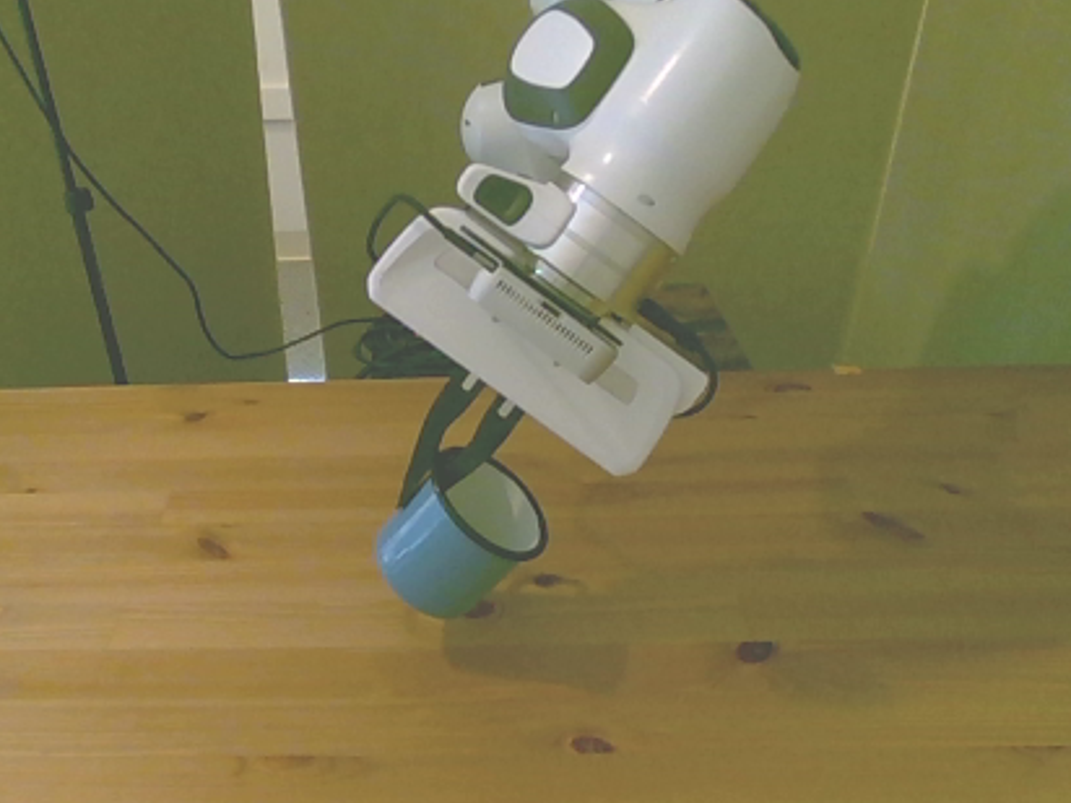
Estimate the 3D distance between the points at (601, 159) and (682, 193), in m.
0.05
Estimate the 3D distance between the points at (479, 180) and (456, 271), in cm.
5.5
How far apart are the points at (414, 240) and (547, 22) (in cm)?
15.5
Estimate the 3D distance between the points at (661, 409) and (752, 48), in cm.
19.9
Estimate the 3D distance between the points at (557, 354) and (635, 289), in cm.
5.9
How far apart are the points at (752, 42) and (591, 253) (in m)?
0.13
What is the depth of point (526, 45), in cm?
61.8
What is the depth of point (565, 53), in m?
0.58
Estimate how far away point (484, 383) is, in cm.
61.8
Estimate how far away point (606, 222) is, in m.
0.56
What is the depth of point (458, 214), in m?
0.59
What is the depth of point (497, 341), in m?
0.60
